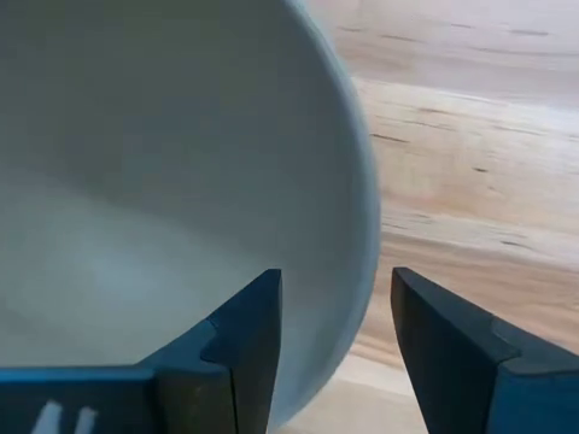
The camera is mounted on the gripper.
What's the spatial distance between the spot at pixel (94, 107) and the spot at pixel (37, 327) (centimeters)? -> Looks like 8.4 cm.
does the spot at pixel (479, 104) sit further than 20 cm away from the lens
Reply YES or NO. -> NO
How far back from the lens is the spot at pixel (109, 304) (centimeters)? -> That's 15.5 cm.
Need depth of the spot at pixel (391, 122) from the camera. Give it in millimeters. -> Somewhere near 149 mm.
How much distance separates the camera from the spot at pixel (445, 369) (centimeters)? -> That's 7.3 cm.
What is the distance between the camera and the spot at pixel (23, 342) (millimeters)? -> 137 mm from the camera.
